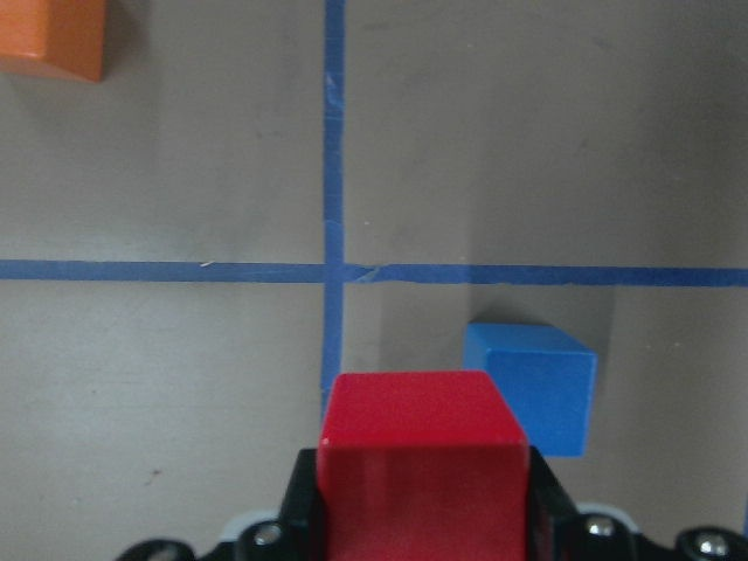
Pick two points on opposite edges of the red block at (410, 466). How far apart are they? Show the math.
Actual size ≈ 5.0 cm
Opposite edges: (317, 466), (528, 466)
Size in pixels = 528 − 317 = 211 px
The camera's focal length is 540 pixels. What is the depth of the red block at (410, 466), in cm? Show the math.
Depth = focal length × actual size ÷ size in pixels = 540 × 5.0 ÷ 211 = 12.8 cm
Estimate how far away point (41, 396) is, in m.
0.285
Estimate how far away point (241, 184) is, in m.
0.271
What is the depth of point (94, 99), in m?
0.264
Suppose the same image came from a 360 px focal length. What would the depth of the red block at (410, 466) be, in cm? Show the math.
Depth = focal length × actual size ÷ size in pixels = 360 × 5.0 ÷ 211 = 8.5 cm
